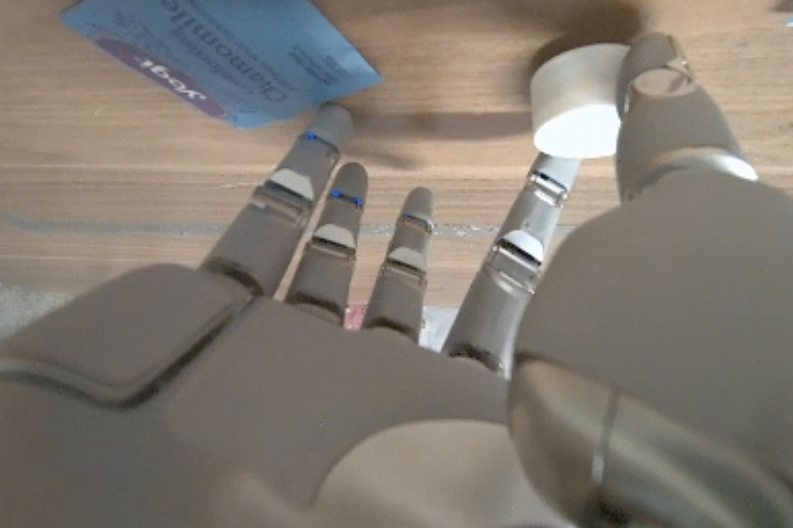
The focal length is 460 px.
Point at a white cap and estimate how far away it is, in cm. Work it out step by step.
Pixel: (574, 101)
Endpoints: (579, 48), (579, 159)
Size in pixels = 159 - 48 = 111 px
Real size ≈ 3.2 cm
Distance from the camera = focal length * real size / size in pixels = 460 * 3.2 / 111 = 13.3 cm
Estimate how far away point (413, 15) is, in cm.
13.1
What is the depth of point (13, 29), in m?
0.14
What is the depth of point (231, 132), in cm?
19.4
